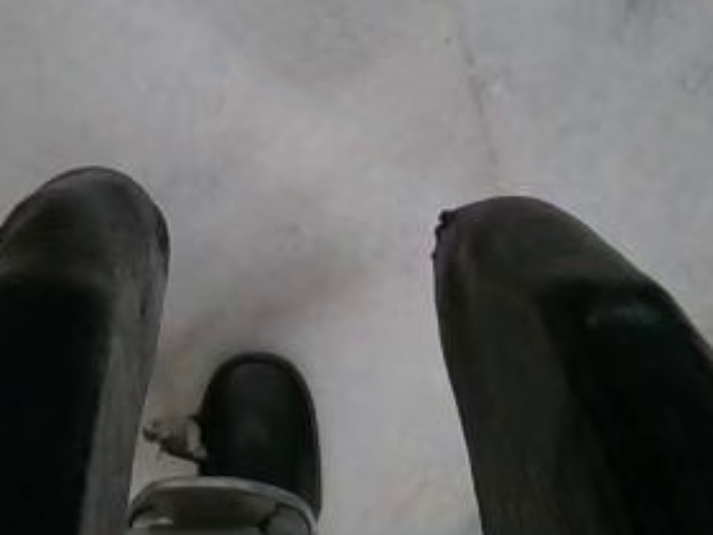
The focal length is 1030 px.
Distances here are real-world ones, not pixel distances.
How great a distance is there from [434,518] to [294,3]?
333 millimetres

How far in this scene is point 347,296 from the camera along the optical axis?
0.654m

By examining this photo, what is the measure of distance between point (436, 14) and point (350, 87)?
71 millimetres

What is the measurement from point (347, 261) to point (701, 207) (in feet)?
0.732

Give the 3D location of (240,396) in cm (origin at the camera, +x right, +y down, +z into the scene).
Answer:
(-7.0, 7.6, 62.3)

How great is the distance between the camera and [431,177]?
65.2cm

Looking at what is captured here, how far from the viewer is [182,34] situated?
2.057ft

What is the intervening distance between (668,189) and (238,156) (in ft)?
0.883

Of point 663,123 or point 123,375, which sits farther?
point 663,123

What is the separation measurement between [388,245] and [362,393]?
94 millimetres

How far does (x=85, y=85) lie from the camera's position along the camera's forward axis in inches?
24.56

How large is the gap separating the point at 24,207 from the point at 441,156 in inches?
22.52

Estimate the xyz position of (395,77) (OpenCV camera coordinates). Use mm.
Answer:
(24, -118, 642)

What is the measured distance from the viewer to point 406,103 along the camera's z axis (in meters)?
0.645

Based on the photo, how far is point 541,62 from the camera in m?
0.651

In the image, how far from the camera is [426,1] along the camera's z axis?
639 mm

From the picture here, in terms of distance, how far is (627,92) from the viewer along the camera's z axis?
65.9 cm

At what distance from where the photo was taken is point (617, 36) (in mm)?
654

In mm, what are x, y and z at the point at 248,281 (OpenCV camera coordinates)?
(-69, 8, 647)
